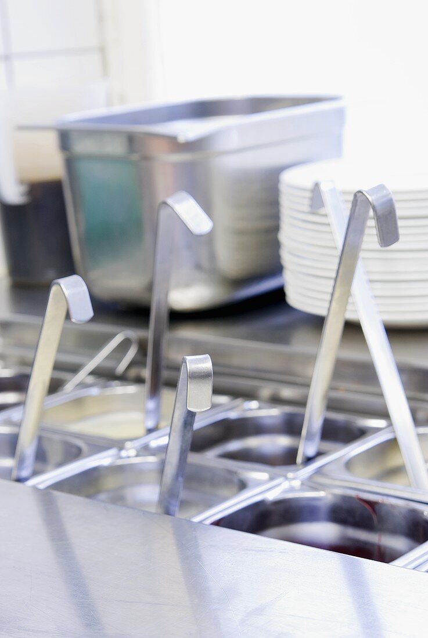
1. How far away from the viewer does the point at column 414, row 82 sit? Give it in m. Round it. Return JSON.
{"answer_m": 1.58}
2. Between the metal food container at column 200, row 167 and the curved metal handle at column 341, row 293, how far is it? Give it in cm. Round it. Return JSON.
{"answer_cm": 33}
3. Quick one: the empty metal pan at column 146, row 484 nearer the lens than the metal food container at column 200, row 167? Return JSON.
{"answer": true}
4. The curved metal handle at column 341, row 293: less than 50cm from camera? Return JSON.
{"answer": false}
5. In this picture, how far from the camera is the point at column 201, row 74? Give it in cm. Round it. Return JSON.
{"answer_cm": 180}
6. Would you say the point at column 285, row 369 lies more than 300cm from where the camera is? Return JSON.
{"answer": false}
